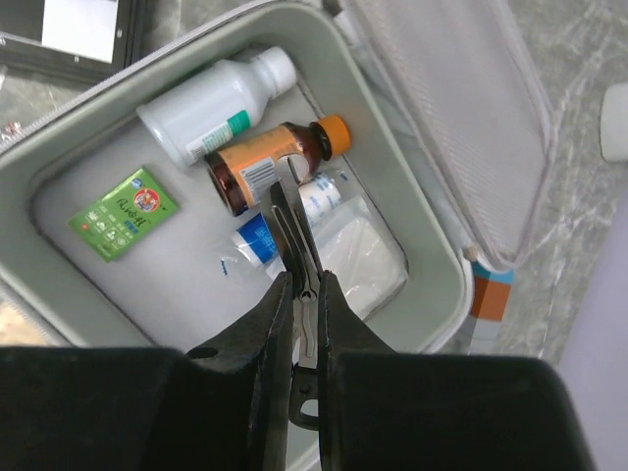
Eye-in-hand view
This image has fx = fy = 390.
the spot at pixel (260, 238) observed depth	267 mm
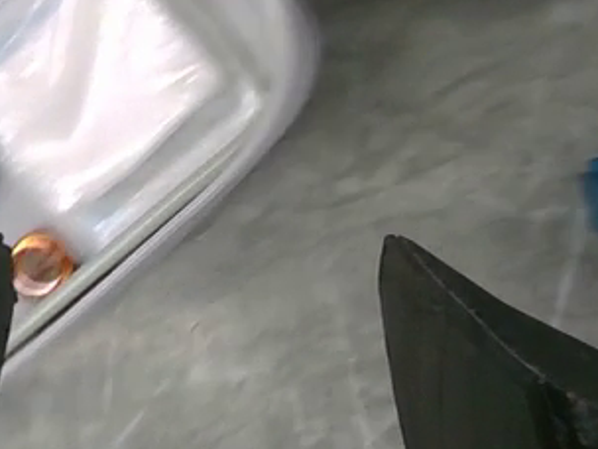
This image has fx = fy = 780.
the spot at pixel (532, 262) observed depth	279 mm
